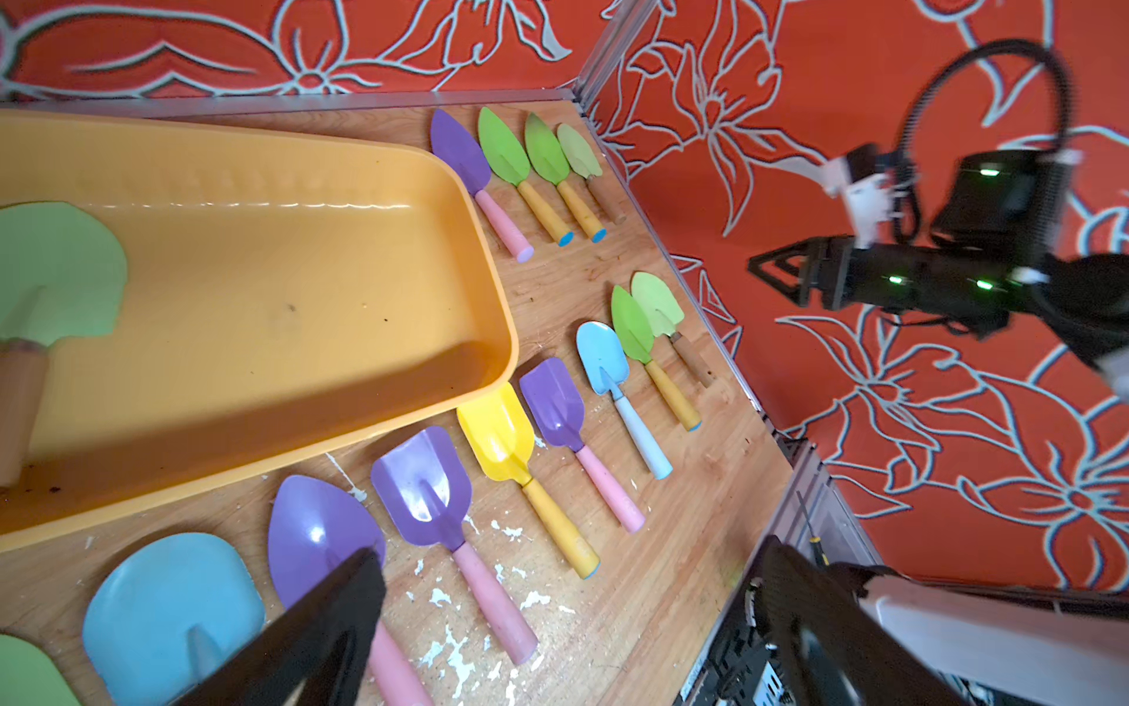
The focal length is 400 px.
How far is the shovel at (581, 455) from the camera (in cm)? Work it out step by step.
Actual size ≈ 16.8 cm
Edge pixels: (536, 367), (608, 506)
Apparent size = √((608 − 536)² + (506 − 367)²) = 157 px
Distance = focal length × actual size / apparent size = 400 × 16.8 / 157 = 42.8 cm
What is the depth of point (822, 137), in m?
0.542
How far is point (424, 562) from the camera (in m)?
0.341
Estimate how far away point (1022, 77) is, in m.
0.404
